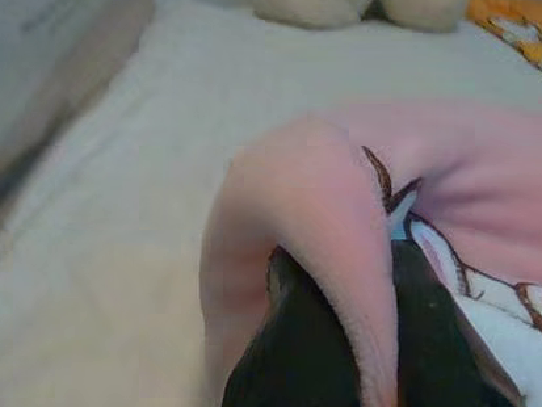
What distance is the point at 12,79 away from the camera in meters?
0.56

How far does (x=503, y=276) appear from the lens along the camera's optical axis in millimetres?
120

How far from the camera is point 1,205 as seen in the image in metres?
0.50

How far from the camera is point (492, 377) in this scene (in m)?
0.06

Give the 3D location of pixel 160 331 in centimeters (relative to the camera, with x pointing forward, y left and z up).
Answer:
(39.7, 8.0, -9.4)

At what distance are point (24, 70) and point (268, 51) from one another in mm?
465

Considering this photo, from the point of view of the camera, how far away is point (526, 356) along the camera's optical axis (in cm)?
8.6

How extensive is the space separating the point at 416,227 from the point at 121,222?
44.2 cm

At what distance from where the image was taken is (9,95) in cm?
55.1

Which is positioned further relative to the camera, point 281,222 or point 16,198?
point 16,198

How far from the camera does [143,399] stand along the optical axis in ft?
1.14

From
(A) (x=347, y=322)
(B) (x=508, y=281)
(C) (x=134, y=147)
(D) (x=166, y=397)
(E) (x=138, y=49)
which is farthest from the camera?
(E) (x=138, y=49)

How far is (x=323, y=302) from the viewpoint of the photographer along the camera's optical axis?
0.07 meters

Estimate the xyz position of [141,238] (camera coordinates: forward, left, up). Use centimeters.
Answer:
(49.3, 11.6, -3.2)

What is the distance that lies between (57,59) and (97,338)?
0.41 m

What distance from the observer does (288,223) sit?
0.244ft

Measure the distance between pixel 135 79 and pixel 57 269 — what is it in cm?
45.8

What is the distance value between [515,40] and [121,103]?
0.78m

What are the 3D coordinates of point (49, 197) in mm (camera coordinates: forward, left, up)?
(553, 220, 6)

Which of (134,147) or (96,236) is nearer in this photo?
(96,236)

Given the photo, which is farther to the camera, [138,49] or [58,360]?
[138,49]

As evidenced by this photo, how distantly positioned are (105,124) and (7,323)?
0.36 m

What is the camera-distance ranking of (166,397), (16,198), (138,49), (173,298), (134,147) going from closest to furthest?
(166,397) < (173,298) < (16,198) < (134,147) < (138,49)
